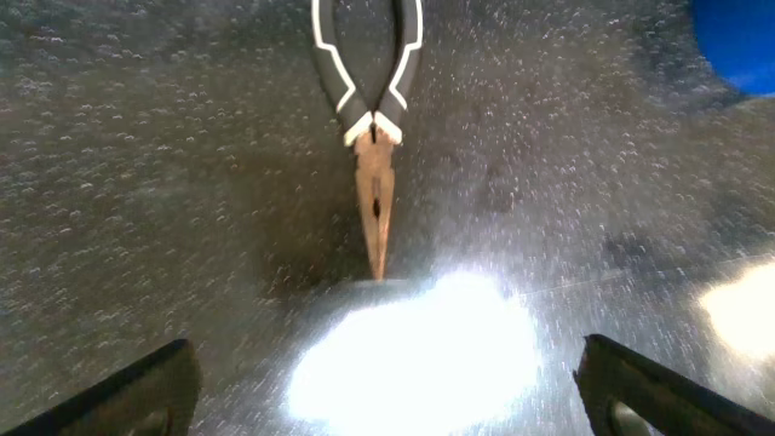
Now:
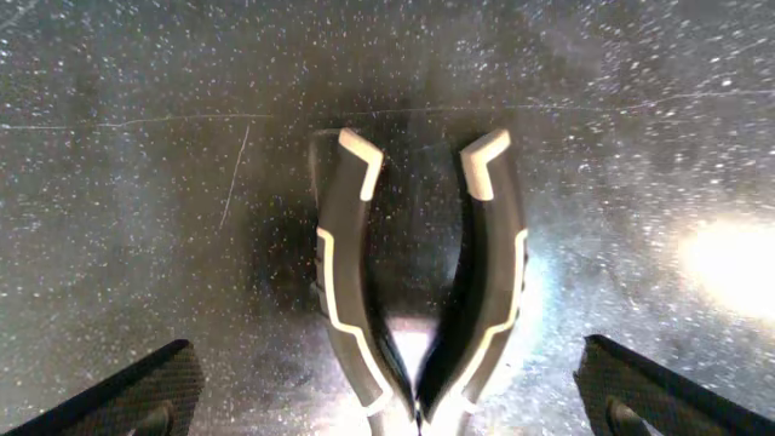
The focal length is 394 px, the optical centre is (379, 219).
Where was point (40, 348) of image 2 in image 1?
[138, 92]
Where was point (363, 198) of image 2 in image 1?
out of view
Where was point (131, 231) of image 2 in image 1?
[202, 19]
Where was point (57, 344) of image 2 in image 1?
[149, 90]
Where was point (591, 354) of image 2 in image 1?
on the gripper
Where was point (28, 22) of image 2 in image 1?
out of view
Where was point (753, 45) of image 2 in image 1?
out of view
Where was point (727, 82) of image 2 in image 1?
out of view
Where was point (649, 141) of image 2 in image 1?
out of view
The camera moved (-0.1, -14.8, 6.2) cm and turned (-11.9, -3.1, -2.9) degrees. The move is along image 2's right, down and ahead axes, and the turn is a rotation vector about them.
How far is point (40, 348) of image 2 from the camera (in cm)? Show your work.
Same point in image 1: (138, 92)
Lens distortion: small
Without the rotation = (138, 92) rotated by (11.9, 3.1, 2.9) degrees = (154, -13)
Parallax in y = -13 - 348 = -361 px
Pixels from centre = -13 - 219 = -232 px
Depth = (focal length × move down - pixels from centre × move ahead) / parallax = (394 × (-14.8) - (-232) × 6.2) / (-361) = (-5831.2 - (-1438.4)) / (-361) = -4392.8 / (-361) = 12.2 cm
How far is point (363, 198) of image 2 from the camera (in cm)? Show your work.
Same point in image 1: out of view, so can't triangulate
Depth ≈ 9.9 cm
